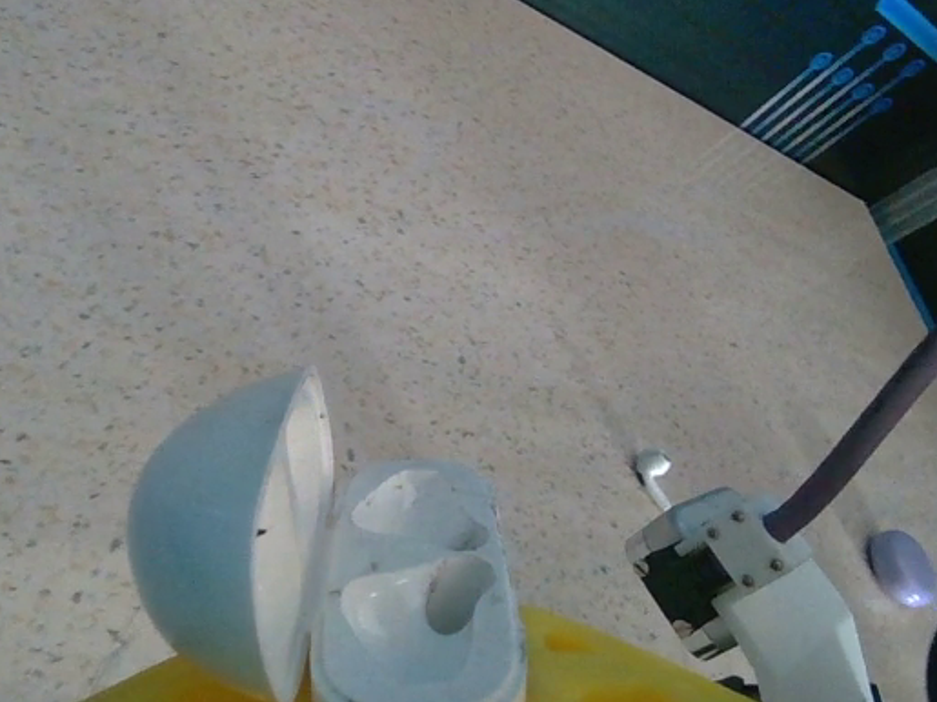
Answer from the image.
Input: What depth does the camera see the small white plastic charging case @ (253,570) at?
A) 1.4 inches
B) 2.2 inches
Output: B
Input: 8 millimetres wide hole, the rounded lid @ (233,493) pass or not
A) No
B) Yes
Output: A
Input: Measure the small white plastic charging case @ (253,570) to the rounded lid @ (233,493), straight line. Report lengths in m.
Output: 0.008 metres
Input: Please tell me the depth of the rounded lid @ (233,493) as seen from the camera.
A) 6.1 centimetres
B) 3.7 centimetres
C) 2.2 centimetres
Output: A
